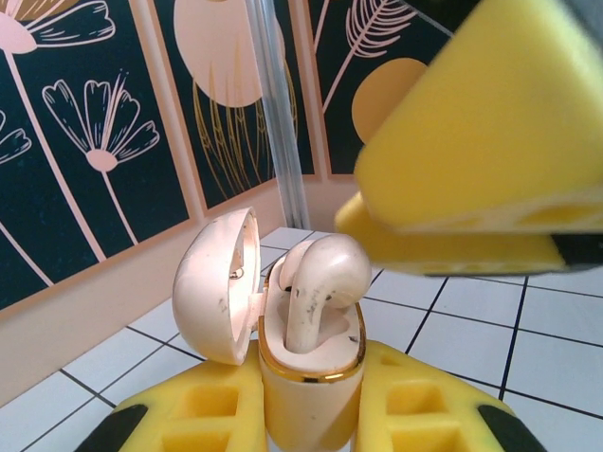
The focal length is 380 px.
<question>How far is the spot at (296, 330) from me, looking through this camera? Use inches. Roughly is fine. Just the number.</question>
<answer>3</answer>
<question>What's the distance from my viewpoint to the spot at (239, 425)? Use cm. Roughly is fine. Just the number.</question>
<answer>6</answer>
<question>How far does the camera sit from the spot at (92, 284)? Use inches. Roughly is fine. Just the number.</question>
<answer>21</answer>
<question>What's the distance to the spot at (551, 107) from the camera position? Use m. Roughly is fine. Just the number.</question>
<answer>0.05</answer>
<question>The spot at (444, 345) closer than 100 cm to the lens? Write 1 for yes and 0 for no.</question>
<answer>1</answer>
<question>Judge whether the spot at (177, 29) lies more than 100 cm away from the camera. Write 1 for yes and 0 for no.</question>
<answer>0</answer>
